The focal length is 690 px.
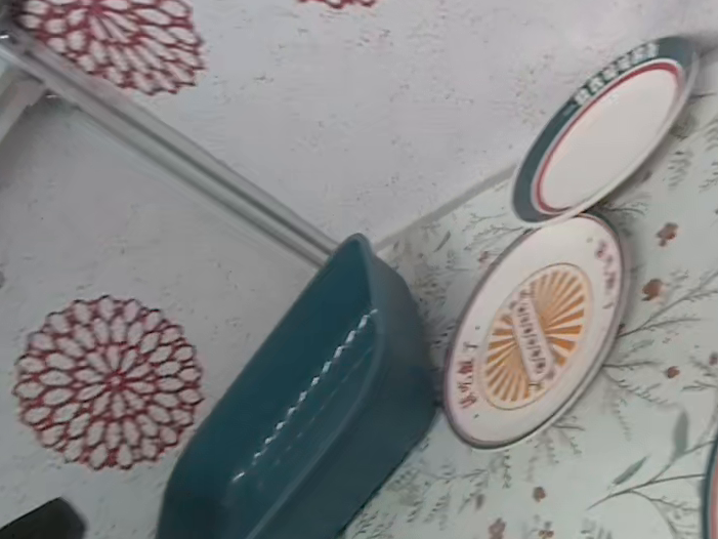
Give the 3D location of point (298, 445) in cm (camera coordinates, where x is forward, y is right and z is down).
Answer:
(73.9, -5.5, 17.1)

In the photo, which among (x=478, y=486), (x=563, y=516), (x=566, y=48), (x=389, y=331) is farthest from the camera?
(x=566, y=48)

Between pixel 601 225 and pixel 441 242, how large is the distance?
0.26 metres

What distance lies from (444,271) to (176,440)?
355mm

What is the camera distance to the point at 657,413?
0.35 meters

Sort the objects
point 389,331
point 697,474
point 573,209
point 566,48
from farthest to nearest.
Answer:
point 566,48, point 389,331, point 573,209, point 697,474

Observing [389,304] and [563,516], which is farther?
[389,304]

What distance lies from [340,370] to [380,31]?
0.31 metres

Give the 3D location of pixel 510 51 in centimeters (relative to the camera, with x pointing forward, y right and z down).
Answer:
(60.2, 13.5, -17.6)

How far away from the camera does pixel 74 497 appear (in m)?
0.76

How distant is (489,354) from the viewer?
0.52 m

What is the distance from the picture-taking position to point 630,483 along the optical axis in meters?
0.35

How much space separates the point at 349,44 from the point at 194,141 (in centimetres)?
27.5

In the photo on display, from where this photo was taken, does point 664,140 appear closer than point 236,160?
Yes

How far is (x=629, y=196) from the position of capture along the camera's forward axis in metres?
0.47

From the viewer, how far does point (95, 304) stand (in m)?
0.82

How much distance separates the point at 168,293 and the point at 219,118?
19.1 cm

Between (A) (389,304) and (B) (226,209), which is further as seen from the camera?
(B) (226,209)

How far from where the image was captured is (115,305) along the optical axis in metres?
0.83

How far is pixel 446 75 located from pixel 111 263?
41.4 cm

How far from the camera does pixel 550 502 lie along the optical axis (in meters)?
0.39

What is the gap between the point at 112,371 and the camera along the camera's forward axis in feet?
2.64

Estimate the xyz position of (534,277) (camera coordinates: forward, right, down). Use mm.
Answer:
(517, 136, 5)
